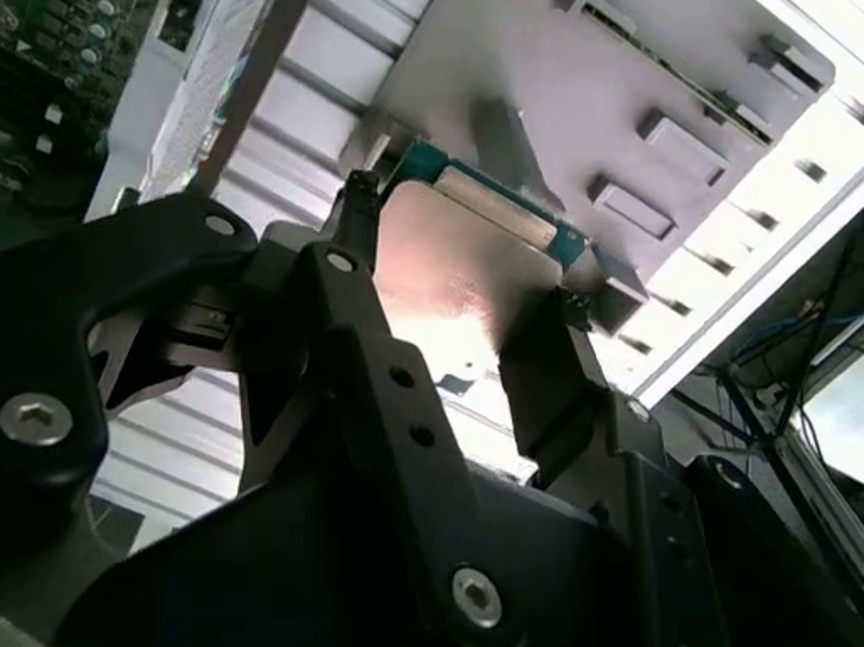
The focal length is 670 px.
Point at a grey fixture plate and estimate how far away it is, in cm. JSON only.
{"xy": [506, 34], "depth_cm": 37.1}
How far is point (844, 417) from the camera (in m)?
1.44
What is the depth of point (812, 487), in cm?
113.4
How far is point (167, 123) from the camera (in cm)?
23.9
